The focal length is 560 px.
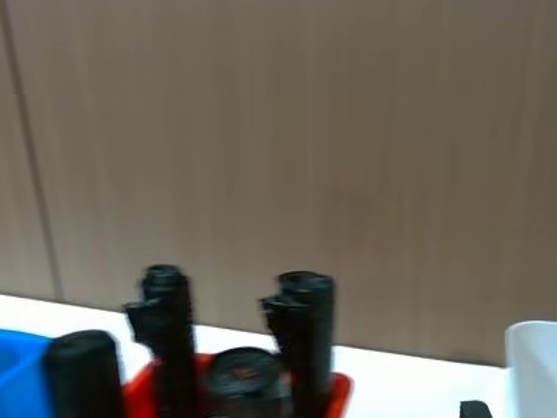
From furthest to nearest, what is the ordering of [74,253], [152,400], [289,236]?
[74,253]
[289,236]
[152,400]

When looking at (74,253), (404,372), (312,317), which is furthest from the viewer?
(74,253)

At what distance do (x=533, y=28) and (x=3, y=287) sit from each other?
28.44 inches

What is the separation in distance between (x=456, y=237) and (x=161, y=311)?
30.1 cm

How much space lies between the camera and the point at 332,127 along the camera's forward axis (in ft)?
1.85

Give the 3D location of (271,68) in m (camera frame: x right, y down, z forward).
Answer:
(-0.006, -0.139, 0.570)

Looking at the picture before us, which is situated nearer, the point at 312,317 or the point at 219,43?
the point at 312,317

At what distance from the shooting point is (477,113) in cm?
51.2

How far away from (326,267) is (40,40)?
403 millimetres

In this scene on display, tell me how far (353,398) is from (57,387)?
309mm

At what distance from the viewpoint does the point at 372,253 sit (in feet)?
1.93

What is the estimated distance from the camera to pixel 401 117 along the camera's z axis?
538 millimetres

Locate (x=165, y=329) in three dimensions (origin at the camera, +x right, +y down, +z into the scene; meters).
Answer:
(-0.086, 0.093, 0.430)

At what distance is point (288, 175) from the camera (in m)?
0.60

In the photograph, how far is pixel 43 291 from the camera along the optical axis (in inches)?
30.14

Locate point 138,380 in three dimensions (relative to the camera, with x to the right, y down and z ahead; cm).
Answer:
(-11.3, 14.1, 45.6)

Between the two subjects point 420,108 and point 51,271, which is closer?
point 420,108

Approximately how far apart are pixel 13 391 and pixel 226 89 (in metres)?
0.34

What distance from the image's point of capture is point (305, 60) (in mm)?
556

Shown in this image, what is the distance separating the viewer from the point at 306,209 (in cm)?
60.1

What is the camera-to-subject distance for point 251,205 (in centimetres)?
62.2

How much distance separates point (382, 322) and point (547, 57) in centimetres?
31.6

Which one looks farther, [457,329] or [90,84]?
[90,84]
